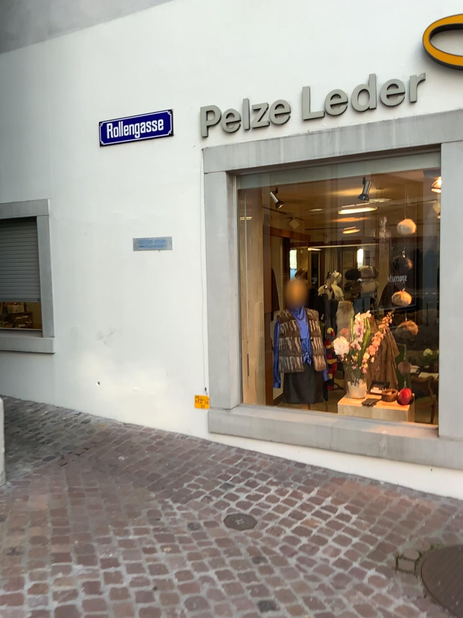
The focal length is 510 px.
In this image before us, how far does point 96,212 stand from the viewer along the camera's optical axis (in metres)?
4.56

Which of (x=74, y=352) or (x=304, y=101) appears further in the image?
(x=74, y=352)

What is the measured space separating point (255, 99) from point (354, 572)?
10.3ft

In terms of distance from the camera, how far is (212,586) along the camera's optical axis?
234 cm

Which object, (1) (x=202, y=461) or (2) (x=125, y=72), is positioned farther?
(2) (x=125, y=72)

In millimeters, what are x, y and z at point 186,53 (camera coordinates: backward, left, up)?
(-4051, 369, 2004)

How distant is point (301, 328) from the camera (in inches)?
180

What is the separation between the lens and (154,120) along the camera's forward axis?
4223mm

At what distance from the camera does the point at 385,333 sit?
438cm

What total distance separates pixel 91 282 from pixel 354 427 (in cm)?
260

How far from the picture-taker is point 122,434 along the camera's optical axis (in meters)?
4.28

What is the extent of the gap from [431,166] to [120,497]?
9.68ft

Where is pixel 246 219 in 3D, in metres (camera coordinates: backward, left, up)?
(-4.41, -0.12, 0.75)

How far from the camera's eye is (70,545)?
2.55 metres

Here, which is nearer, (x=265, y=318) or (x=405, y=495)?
(x=405, y=495)

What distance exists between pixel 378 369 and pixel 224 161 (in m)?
2.17

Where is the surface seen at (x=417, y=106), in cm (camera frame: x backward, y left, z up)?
(-330, -119, 129)

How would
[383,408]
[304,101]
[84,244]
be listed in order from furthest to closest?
[84,244]
[383,408]
[304,101]

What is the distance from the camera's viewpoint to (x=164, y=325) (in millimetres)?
4355

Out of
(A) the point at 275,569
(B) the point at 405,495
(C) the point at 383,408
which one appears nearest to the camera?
(A) the point at 275,569

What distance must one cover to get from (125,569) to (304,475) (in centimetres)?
159

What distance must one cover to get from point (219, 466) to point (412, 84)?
2.91m

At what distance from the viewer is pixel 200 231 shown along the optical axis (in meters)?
4.11
